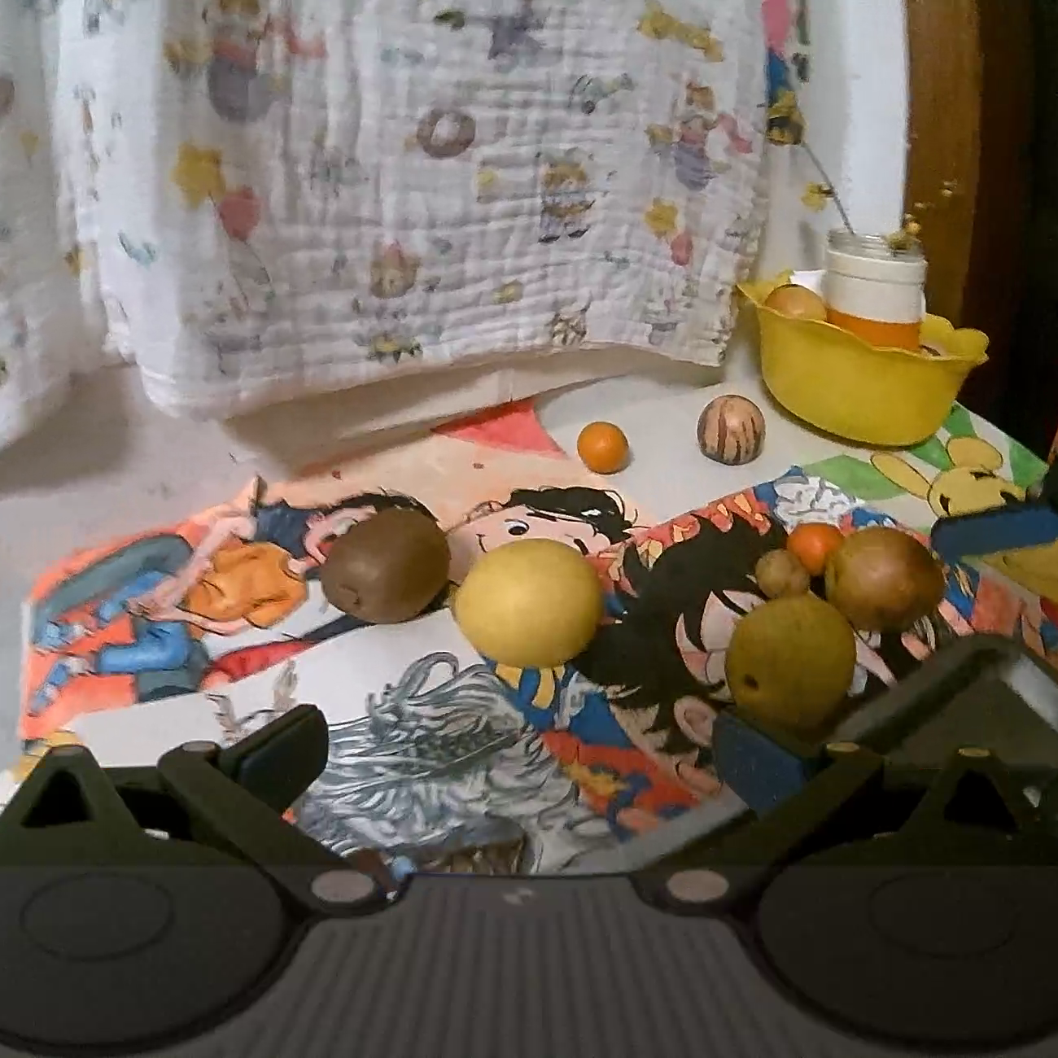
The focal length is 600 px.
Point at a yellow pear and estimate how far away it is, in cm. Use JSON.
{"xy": [527, 602], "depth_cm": 24.1}
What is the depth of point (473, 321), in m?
0.35
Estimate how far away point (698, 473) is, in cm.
39.8
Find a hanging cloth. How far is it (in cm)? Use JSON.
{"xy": [393, 203], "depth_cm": 28.8}
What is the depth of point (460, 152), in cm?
28.8
